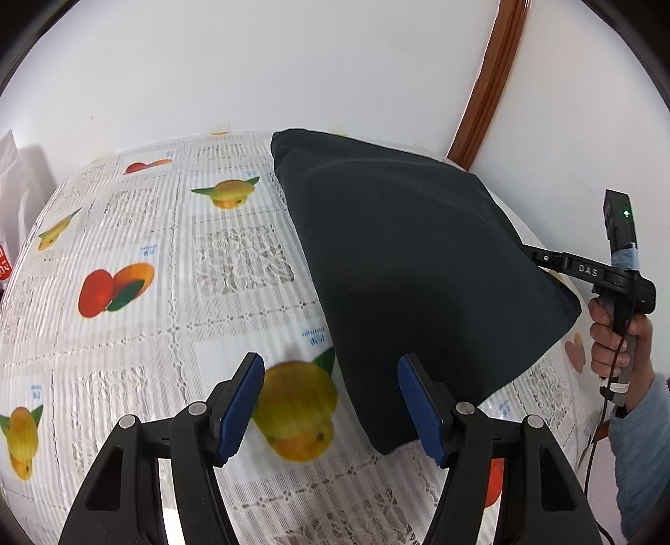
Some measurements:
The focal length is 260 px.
Point 479,162 sits 23.0 inches from the camera.
Measured from the camera, the closer of point 407,111 and point 441,423 is point 441,423.
Point 310,423 and point 233,447 sit about 3.1 inches from each other.
In camera coordinates, point 310,423 has a depth of 5.5 inches.
The camera is separated from point 186,123 by 13.1 inches.
Of point 233,447 and point 409,364, the more remote from the camera is point 409,364.
The segment joining point 441,423 and point 186,123 has a length of 20.6 inches.
